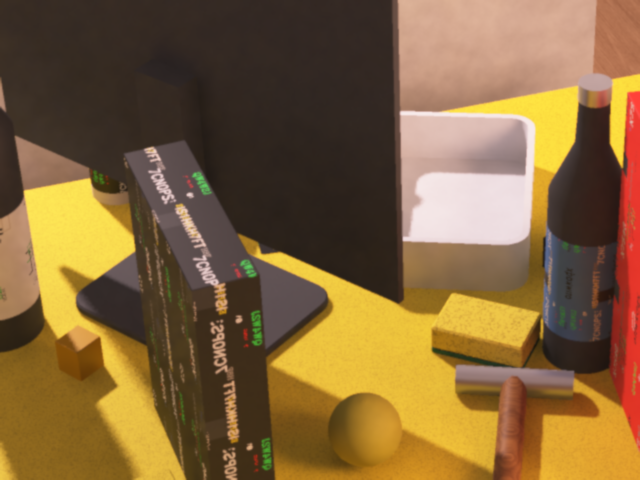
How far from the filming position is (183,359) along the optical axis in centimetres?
154.3

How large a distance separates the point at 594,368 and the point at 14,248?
0.565m

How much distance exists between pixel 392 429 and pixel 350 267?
0.515ft

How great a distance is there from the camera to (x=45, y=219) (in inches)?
79.70

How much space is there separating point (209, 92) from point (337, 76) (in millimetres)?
167

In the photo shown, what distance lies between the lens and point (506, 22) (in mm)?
2355

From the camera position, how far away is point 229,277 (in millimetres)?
1446

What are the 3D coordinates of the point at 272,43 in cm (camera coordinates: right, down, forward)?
(-4.1, -17.1, 162.5)

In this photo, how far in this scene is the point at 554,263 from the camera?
1722mm

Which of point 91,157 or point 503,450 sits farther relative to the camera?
point 91,157

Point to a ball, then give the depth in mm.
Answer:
[365, 429], 1643 mm

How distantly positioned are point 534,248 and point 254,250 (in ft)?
0.962

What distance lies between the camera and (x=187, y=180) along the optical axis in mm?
1558

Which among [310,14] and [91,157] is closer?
[310,14]

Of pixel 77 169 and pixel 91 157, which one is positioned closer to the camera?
pixel 91 157

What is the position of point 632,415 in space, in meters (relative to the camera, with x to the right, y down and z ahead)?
(0.285, 0.160, 1.697)

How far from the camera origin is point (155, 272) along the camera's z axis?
157.7cm

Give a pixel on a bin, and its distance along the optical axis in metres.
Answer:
[466, 200], 2.015 metres

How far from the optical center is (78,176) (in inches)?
90.82
